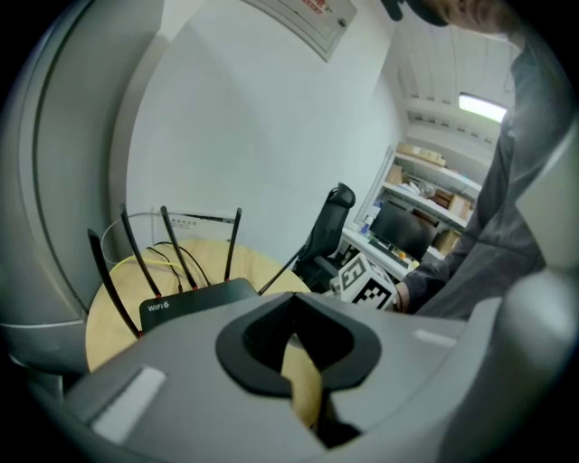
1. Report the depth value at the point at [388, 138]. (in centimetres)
That's 121 cm.
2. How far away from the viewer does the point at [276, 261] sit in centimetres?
Approximately 53 cm.
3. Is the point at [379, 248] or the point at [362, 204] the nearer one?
Closer: the point at [379, 248]
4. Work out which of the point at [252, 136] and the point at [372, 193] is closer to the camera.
The point at [252, 136] is closer to the camera.
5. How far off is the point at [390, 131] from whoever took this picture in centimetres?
That's 117 cm.
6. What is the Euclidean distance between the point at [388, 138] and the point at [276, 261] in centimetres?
It comes to 181 cm.
